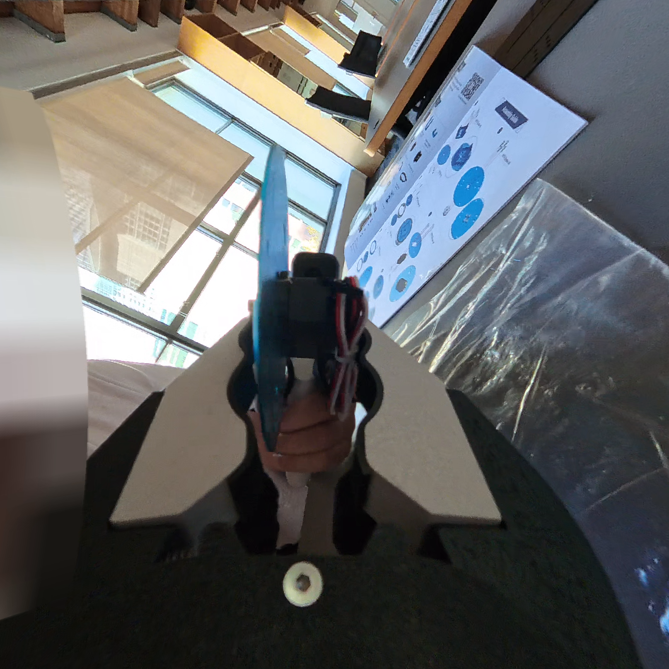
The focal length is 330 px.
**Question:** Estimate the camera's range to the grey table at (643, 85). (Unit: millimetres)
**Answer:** Roughly 192mm.

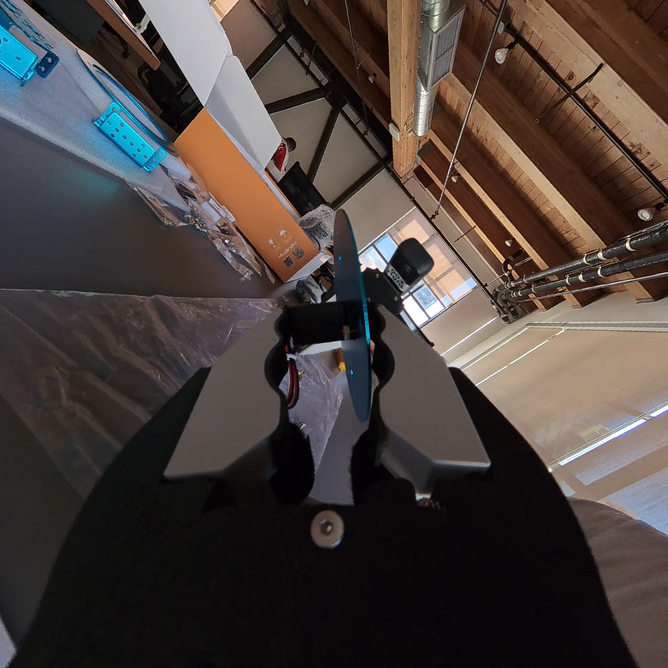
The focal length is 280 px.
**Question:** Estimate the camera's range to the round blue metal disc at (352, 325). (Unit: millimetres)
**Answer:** Roughly 133mm.

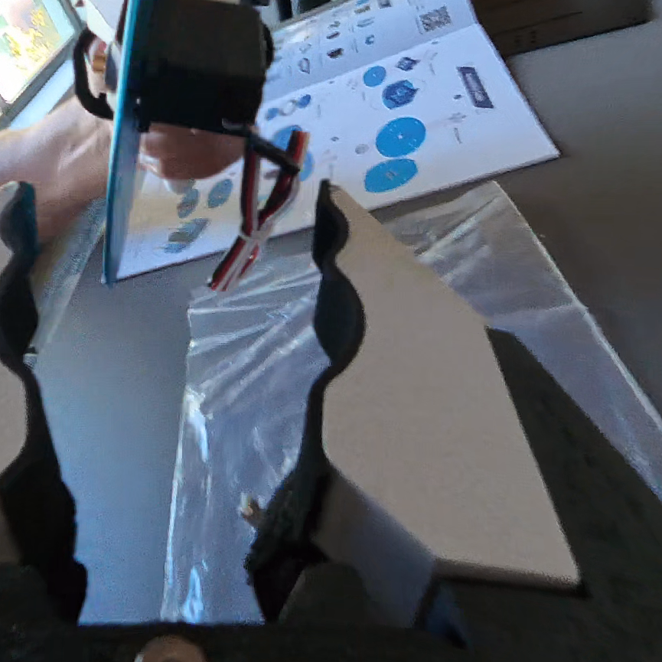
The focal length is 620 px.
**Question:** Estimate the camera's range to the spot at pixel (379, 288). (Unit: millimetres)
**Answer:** Roughly 103mm.

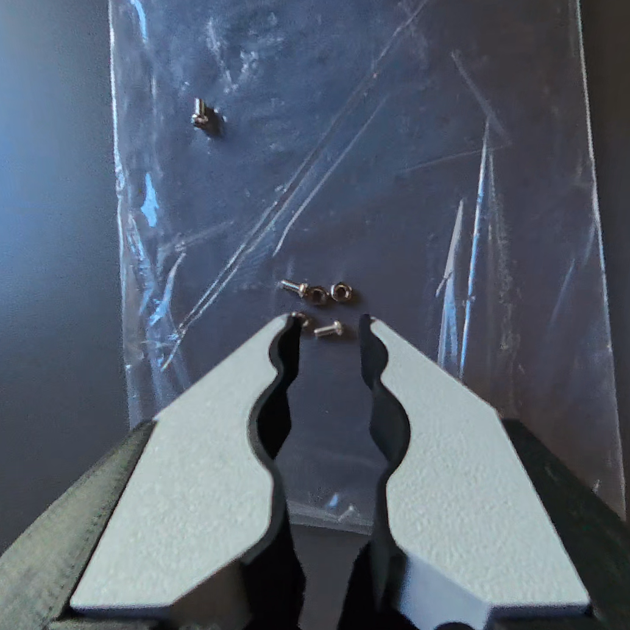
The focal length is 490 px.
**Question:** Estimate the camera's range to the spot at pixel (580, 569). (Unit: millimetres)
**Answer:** Roughly 62mm.

